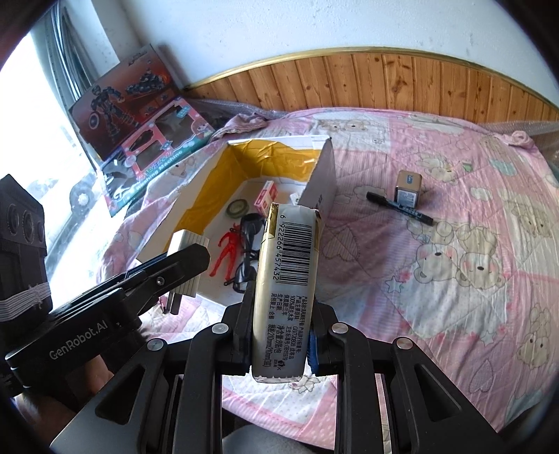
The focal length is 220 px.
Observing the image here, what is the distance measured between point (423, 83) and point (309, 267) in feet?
2.314

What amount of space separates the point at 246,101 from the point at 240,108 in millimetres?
35

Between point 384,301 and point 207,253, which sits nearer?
point 207,253

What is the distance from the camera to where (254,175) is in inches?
19.18

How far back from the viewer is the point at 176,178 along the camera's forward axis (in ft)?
2.044

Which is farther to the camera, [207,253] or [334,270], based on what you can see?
[334,270]

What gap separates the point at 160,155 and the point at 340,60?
678 mm

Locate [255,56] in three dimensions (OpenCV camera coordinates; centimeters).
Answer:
(-7.2, -59.6, 55.6)

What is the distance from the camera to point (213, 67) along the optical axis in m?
0.626

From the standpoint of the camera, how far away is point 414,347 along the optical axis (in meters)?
0.061

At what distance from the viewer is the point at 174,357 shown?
6.3 centimetres

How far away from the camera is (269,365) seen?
0.075m

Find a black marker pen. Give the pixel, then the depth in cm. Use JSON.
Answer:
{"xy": [400, 209], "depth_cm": 33.3}

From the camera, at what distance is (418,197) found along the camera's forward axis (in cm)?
31.0

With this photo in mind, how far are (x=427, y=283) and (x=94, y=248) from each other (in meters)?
0.908

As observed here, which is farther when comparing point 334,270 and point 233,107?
point 233,107

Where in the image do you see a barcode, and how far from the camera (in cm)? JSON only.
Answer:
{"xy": [285, 279], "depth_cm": 8.3}

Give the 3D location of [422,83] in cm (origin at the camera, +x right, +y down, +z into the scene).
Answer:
(43.5, -44.1, 41.6)

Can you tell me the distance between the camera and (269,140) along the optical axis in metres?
0.383
